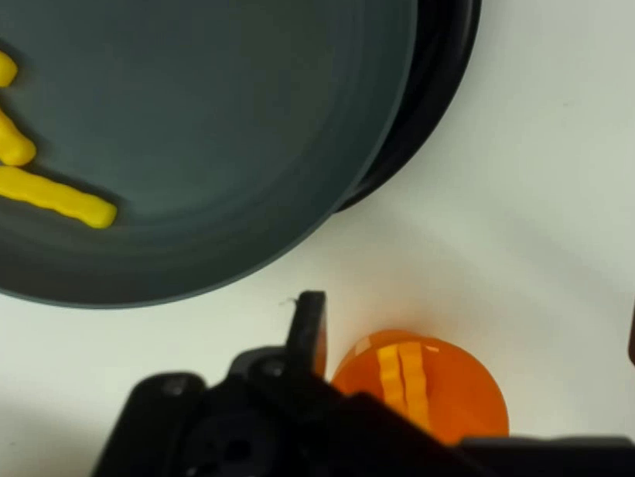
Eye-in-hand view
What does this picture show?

A close view from a gripper over a white surface, with a dark grey round dish holding yellow pieces and a shiny orange object near the black gripper.

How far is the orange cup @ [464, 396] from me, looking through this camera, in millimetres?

222 mm

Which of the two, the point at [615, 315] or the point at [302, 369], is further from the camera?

The point at [615, 315]

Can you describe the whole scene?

A large dark grey round dish or pan fills the upper left, with a few yellow stick-like pieces in it and a black curved object partly hidden beneath it. Below and to the right, a shiny orange round object sits on a plain white surface. Blurry black gripper parts cover much of the bottom edge.

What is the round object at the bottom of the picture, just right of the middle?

It is a shiny orange object that looks like a cup or bowl, with two lighter strips showing on it.

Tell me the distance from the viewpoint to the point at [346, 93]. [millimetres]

258 mm

